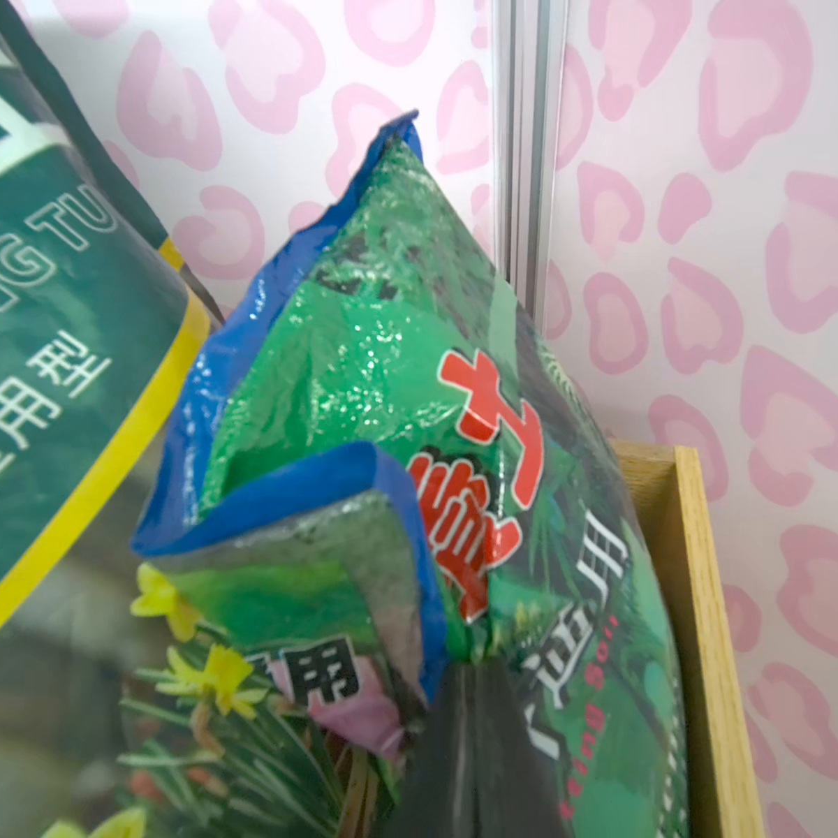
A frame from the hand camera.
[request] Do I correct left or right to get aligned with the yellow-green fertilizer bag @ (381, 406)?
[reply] Going by the photo, left.
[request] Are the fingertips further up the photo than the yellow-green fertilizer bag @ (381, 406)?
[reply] No.
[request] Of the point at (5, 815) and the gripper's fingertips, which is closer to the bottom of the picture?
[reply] The point at (5, 815) is closer to the bottom edge than the gripper's fingertips.
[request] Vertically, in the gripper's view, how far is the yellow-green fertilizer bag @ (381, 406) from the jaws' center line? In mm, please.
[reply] Should be 50 millimeters up.
